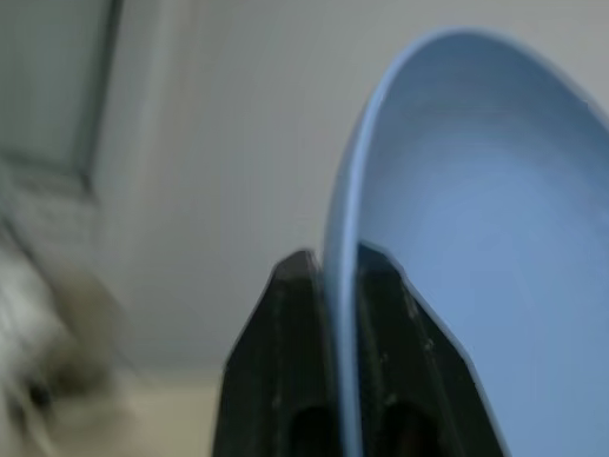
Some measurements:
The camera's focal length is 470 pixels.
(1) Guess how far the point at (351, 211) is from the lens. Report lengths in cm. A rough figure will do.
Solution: 8 centimetres, roughly.
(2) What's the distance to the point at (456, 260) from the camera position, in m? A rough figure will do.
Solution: That's 0.14 metres.
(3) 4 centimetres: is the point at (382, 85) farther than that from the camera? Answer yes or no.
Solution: Yes.
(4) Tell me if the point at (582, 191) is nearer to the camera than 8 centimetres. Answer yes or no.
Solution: No.
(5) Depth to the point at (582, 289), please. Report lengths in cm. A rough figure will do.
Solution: The camera is 18 centimetres from the point at (582, 289).
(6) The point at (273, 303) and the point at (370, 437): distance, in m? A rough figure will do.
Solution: approx 0.02 metres
